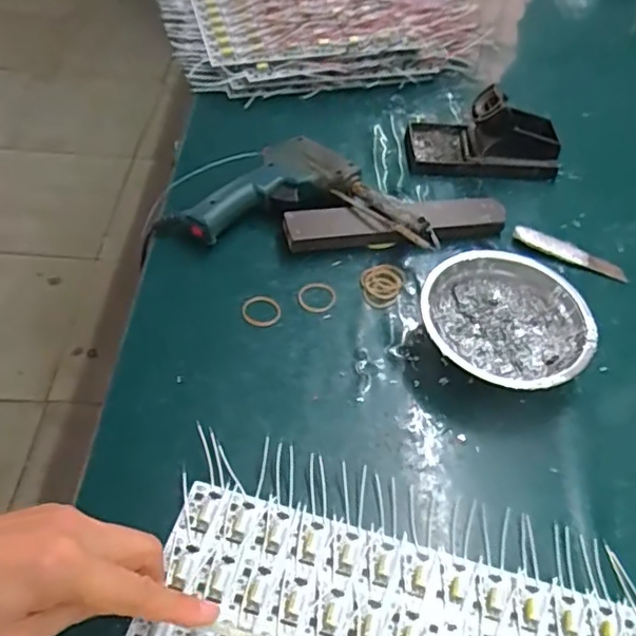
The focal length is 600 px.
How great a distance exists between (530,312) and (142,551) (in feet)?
1.113

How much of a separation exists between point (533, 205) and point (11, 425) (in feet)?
3.668

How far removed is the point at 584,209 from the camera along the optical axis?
578mm

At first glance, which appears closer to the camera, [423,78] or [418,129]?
[418,129]

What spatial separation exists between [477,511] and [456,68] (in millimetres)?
533

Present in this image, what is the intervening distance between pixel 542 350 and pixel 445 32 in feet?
1.373

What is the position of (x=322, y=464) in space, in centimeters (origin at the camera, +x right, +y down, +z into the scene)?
(0.3, 9.8, 39.7)

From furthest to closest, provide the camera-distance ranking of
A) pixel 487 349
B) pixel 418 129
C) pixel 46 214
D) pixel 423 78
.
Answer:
1. pixel 46 214
2. pixel 423 78
3. pixel 418 129
4. pixel 487 349

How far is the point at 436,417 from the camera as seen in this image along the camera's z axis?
42.7cm

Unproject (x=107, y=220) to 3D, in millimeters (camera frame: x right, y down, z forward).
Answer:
(-549, -251, 1607)

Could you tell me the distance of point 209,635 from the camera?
1.063 feet

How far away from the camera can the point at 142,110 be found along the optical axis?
5.950ft

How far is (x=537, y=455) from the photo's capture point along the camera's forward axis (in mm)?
407

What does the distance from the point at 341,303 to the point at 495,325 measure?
0.125 metres

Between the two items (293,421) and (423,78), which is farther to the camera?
(423,78)

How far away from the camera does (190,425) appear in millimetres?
414

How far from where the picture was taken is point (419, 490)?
389 millimetres

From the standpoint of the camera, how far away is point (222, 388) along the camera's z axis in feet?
1.431

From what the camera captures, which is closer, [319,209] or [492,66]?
[319,209]

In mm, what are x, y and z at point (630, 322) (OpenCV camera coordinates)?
(262, 4, 493)

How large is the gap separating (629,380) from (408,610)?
25.3 centimetres

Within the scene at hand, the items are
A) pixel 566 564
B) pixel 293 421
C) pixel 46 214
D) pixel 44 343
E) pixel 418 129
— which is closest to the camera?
pixel 566 564

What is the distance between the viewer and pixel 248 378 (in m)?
0.442
